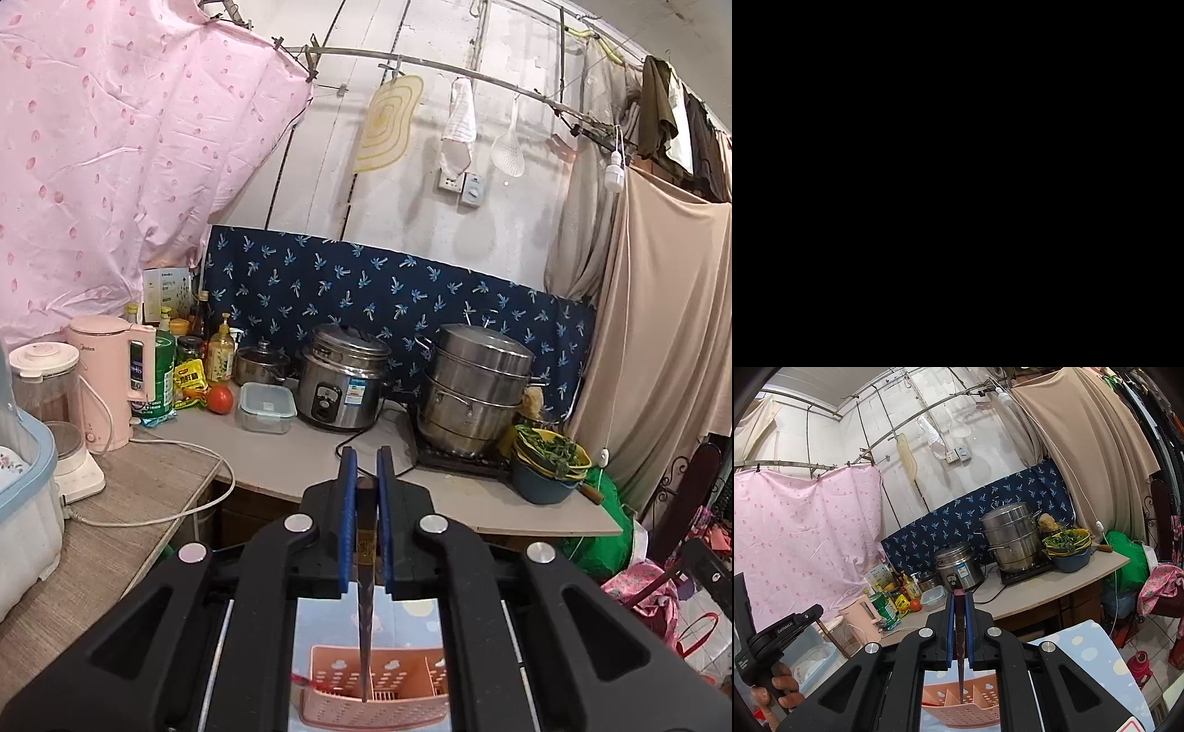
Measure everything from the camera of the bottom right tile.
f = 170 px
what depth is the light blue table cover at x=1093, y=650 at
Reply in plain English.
Close to 30.7 centimetres.
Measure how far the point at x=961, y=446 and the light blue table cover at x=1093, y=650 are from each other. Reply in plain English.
Looks like 138.7 centimetres.
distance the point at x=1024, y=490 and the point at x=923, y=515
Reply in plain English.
My estimate is 77.1 centimetres.
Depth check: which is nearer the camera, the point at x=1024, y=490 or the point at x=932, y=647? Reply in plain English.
Going with the point at x=932, y=647.
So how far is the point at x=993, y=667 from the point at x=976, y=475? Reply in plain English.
Estimated: 127.9 centimetres.
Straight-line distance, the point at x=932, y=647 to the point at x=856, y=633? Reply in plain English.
About 82.7 centimetres apart.
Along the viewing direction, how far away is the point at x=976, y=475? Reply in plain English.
Around 117.2 centimetres.
